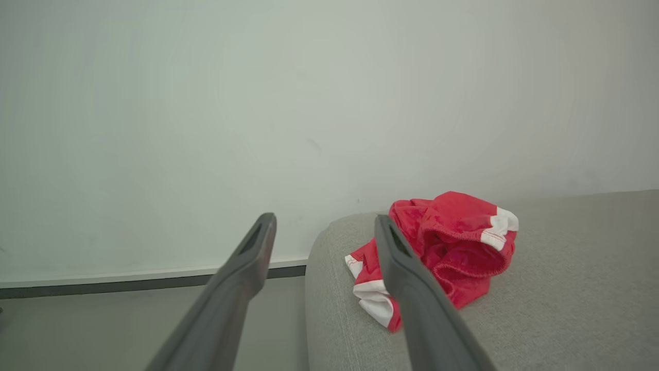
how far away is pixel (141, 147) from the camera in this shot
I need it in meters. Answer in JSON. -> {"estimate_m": 0.60}
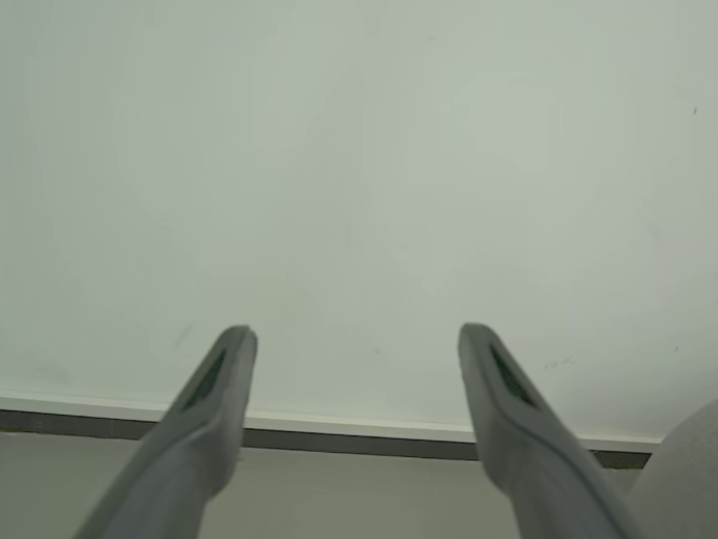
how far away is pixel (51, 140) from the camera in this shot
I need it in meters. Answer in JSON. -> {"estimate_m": 0.57}
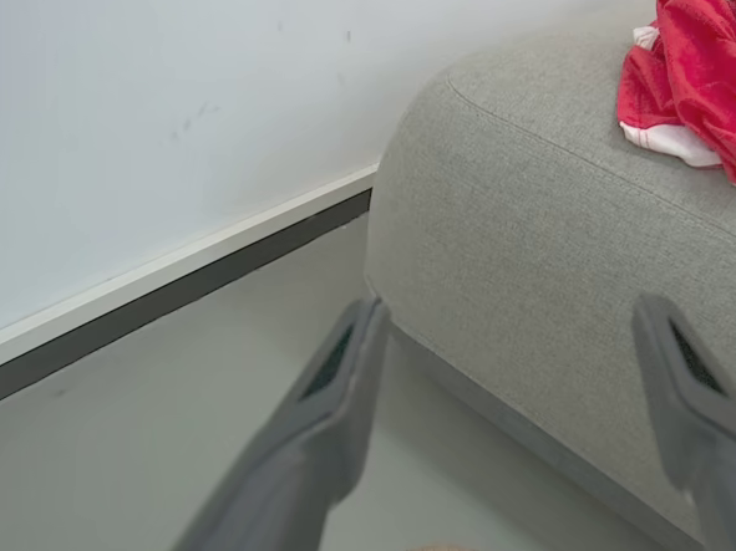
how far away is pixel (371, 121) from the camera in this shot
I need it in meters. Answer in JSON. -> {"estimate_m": 0.79}
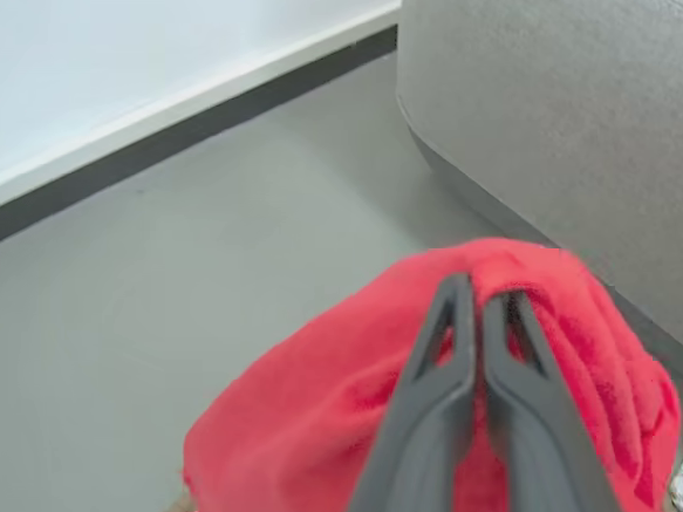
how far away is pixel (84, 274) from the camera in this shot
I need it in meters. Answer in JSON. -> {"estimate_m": 0.62}
